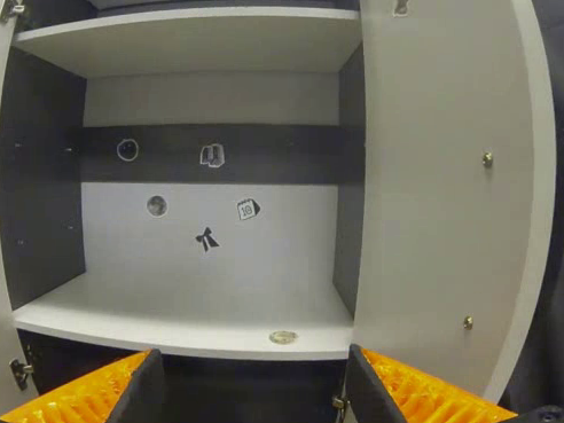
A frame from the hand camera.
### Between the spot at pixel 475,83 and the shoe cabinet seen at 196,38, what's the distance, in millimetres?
408mm

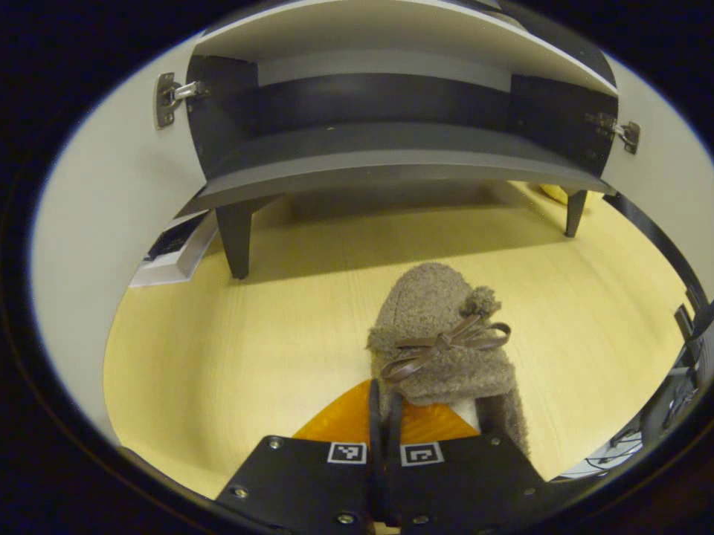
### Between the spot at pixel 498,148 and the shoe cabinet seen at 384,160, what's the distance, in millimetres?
163mm

